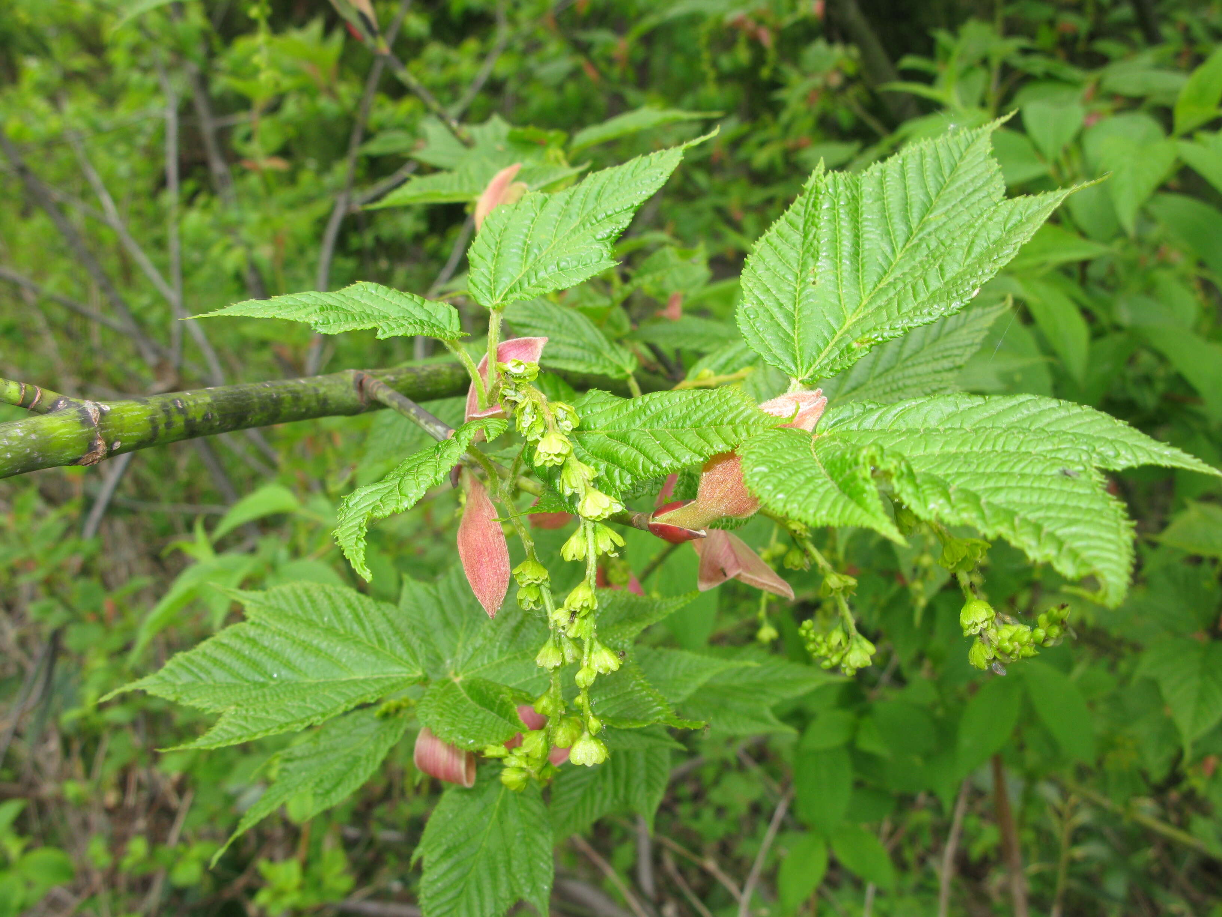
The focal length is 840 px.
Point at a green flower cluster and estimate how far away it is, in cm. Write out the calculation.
Location: (1008, 633)
Opposite edges: (963, 635), (1064, 631)
Size in the image = sqrt((1064 - 963)^2 + (635 - 631)^2) = 101 px
Actual size: about 1.9 cm
Depth = focal length * actual size / size in the image = 840 * 1.9 / 101 = 15.8 cm
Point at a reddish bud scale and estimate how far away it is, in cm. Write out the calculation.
Location: (483, 547)
Opposite edges: (468, 471), (495, 616)
Size in the image = sqrt((495 - 468)^2 + (616 - 471)^2) = 147 px
Actual size: about 3.1 cm
Depth = focal length * actual size / size in the image = 840 * 3.1 / 147 = 17.7 cm
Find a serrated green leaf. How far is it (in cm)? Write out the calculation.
Location: (882, 252)
Opposite edges: (743, 335), (1068, 191)
Size in the image = sqrt((1068 - 743)^2 + (335 - 191)^2) = 355 px
Actual size: about 7.8 cm
Depth = focal length * actual size / size in the image = 840 * 7.8 / 355 = 18.5 cm
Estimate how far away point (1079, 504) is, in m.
0.127
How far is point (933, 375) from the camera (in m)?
0.234
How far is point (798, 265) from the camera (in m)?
0.188
